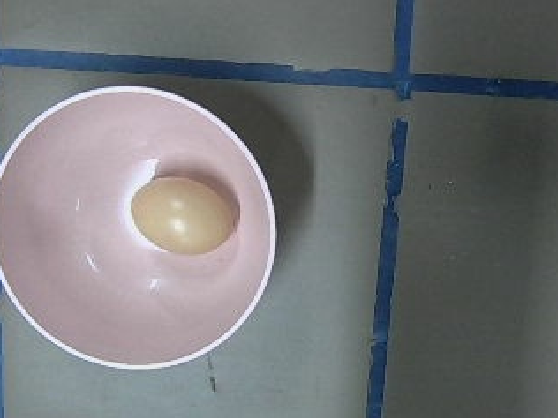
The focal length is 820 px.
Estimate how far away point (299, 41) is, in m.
0.468
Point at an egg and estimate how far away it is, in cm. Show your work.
Position in the image: (182, 216)
Edge pixels: (148, 181), (214, 247)
Size in the image = √((214 - 148)² + (247 - 181)²) = 93 px
Actual size ≈ 5.3 cm
Distance from the camera = focal length · actual size / size in the image = 820 · 5.3 / 93 = 46.7 cm
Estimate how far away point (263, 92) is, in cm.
47.6
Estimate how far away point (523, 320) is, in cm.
50.2
